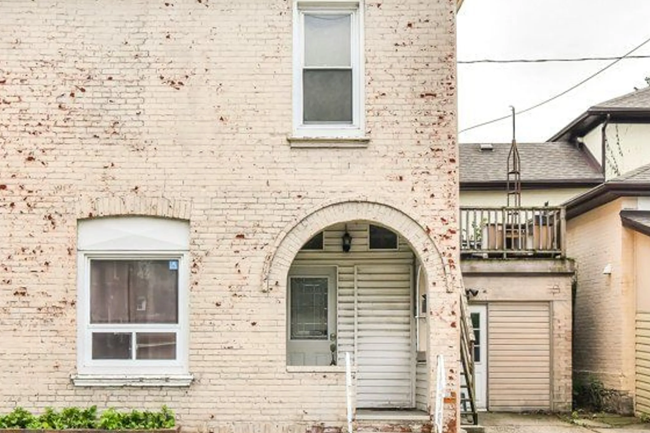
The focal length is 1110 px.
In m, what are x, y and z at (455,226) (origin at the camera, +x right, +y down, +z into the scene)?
(1.62, 0.12, 13.99)

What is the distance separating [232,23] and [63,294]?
4.01m

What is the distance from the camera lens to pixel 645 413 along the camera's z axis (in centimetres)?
1882

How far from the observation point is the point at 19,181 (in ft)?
44.9

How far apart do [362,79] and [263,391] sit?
4.09 metres

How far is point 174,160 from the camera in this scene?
45.4ft

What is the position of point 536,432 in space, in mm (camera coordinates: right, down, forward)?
(3185, 3271, 17146)

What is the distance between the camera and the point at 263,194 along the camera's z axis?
45.5 feet

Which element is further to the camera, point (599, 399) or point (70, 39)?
point (599, 399)

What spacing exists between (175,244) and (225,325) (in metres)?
1.19

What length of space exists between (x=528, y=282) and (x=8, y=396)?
1063cm

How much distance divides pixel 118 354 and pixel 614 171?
783 inches

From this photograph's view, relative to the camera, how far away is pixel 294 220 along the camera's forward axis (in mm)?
13870

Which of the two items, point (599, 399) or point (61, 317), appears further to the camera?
point (599, 399)

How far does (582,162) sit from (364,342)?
1784 centimetres

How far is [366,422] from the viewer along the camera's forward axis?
1401 cm

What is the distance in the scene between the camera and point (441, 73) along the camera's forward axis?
1405 centimetres

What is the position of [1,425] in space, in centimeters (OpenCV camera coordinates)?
(-385, 249, 1305)

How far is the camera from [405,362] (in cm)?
1553

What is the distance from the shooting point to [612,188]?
1998 cm
